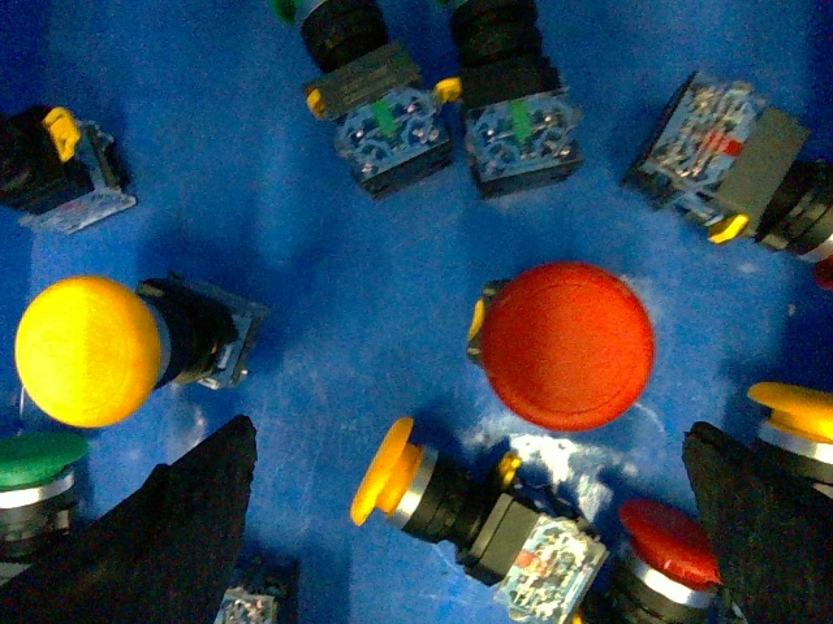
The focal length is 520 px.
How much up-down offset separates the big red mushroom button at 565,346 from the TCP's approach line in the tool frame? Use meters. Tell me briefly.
The big red mushroom button at 565,346 is 0.007 meters up.
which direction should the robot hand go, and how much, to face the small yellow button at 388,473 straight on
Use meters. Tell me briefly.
Move the gripper 0.017 meters to the left and 0.053 meters down.
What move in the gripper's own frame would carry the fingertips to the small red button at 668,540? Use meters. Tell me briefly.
0.067 meters to the right, 0.066 meters down and 0.024 meters forward from the fingertips.
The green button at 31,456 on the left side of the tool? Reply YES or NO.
YES
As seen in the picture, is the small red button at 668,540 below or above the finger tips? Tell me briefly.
In the picture, the small red button at 668,540 is below the finger tips.
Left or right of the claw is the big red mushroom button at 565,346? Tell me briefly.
right
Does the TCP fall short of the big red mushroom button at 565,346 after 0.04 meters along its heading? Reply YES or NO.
NO
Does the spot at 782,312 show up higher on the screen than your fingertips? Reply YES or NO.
YES.
